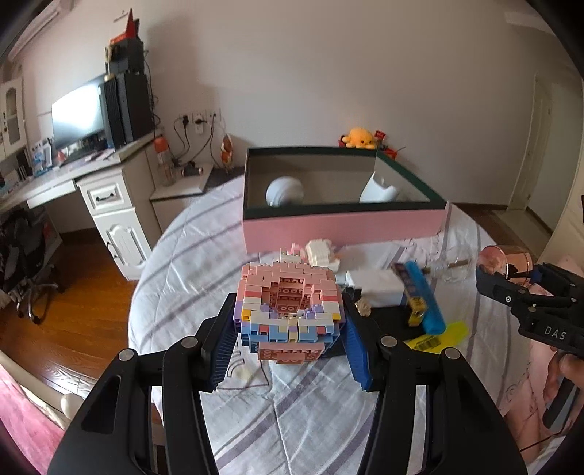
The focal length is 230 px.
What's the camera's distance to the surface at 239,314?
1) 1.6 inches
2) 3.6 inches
2
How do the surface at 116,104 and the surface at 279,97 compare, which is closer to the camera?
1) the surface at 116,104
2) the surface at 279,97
1
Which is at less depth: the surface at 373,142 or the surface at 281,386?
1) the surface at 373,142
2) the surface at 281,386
2
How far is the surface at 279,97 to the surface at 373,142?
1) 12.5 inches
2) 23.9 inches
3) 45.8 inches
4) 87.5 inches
2
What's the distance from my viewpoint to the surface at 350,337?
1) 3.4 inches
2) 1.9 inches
1
